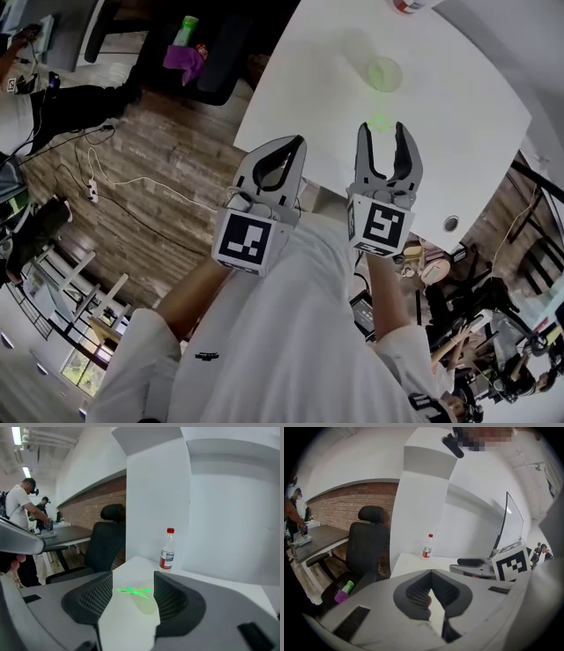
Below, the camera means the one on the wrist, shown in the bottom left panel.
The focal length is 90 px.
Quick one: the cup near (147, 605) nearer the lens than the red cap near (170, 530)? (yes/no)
yes
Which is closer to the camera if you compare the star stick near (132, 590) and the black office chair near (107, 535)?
the star stick
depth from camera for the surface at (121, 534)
around 72.1 centimetres
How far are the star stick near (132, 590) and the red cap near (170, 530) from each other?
around 28.2 centimetres
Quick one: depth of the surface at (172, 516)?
around 40.3 centimetres
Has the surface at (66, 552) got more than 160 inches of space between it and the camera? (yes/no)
no
